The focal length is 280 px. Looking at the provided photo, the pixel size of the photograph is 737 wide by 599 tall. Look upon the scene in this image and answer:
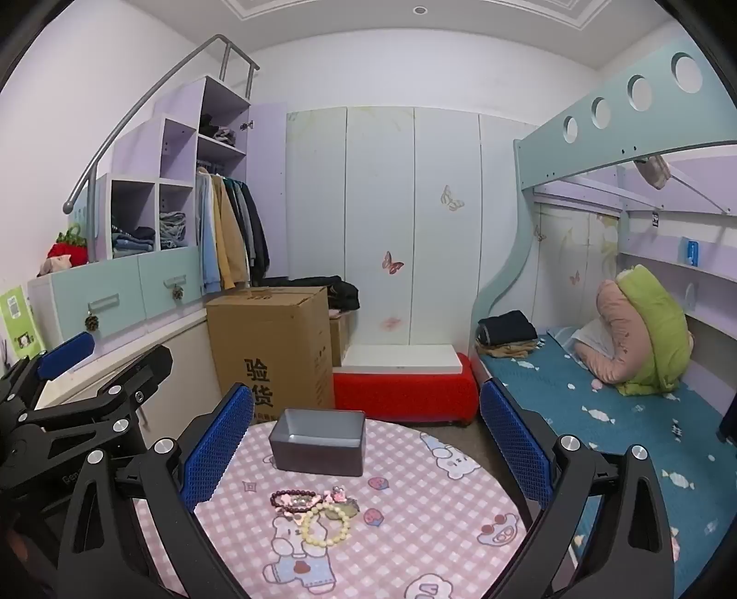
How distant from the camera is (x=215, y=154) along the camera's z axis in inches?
51.36

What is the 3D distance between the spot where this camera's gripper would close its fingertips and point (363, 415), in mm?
363

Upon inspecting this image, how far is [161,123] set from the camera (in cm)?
75.1

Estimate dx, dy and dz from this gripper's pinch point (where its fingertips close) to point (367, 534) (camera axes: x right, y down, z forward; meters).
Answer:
(0.004, 0.258, 0.153)

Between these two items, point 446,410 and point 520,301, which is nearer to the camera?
point 446,410

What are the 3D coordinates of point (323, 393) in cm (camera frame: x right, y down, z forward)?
(-17.9, 38.0, 120.9)

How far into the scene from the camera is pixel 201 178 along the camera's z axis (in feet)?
3.54

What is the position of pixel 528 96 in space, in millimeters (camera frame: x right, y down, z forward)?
(1083, -1385, 1247)

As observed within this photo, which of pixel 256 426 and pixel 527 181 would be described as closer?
pixel 256 426

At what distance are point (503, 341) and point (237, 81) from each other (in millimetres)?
2357

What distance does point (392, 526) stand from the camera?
0.29 m

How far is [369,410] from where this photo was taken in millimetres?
1471

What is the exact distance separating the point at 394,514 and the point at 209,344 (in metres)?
1.05

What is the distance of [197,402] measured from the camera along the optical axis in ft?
3.21

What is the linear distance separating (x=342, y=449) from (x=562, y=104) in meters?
2.28

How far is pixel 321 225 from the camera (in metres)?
1.62

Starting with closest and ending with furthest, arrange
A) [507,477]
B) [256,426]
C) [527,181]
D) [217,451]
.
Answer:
[217,451] → [256,426] → [507,477] → [527,181]

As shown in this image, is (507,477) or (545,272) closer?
(507,477)

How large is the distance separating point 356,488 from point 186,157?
1428 millimetres

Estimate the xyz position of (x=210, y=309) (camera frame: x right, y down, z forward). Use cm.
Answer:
(-61.8, 1.0, 103.2)

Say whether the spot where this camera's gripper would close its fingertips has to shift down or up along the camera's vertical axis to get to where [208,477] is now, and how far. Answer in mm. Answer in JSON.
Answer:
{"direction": "down", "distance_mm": 19}

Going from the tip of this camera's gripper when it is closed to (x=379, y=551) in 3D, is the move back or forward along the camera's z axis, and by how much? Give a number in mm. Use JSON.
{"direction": "forward", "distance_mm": 125}

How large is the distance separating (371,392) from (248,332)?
2.362ft

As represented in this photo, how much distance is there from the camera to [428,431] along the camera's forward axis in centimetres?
147.2

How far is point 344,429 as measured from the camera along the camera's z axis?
0.47 meters

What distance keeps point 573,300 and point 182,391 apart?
86.92 inches

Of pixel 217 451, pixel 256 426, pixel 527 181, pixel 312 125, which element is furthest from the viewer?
pixel 312 125
